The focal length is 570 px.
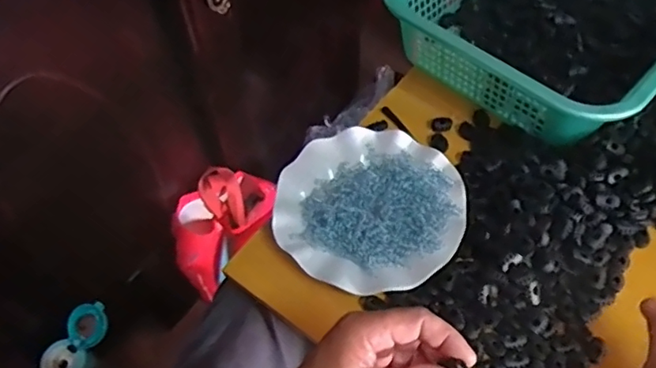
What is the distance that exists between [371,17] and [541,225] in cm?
75.3

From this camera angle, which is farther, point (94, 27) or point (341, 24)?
point (341, 24)

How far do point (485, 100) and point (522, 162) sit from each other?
0.281 ft

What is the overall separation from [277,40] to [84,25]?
1.181 ft

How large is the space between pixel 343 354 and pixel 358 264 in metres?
0.175

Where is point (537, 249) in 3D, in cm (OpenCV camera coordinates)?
(19.3, 6.0, 52.1)

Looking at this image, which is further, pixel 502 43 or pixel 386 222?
pixel 502 43

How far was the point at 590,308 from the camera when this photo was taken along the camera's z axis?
0.507 m

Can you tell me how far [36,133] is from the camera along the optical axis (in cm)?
59.0

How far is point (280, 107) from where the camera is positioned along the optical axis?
1003mm

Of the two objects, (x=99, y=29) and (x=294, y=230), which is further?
(x=99, y=29)

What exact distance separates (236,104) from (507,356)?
59.2 cm

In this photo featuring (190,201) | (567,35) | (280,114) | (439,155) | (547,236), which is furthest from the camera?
(280,114)

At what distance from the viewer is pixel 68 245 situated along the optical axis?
726 millimetres

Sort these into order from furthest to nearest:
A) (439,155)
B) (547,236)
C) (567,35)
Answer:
(567,35) > (439,155) > (547,236)

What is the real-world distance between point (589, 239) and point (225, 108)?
0.574 meters

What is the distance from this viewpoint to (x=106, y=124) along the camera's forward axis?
0.633m

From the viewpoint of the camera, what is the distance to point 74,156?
2.104 ft

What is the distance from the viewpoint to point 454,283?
0.514m

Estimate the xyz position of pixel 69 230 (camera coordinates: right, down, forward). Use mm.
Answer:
(-325, 59, 713)

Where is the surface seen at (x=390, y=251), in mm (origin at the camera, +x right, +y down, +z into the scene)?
(58, 63, 528)

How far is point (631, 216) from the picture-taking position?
548mm

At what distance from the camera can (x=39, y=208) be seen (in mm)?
650
